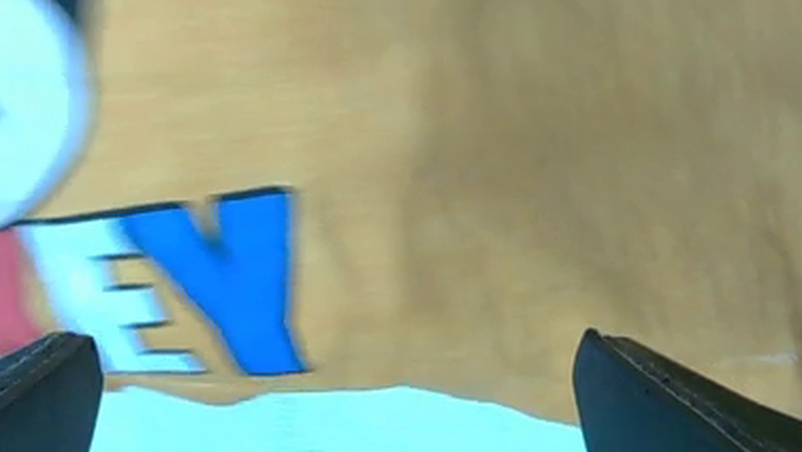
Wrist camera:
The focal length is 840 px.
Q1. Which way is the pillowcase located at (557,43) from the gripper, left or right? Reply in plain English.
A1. Pretty sure it's right.

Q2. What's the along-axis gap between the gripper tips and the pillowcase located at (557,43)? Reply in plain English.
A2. Still 14.1 centimetres.

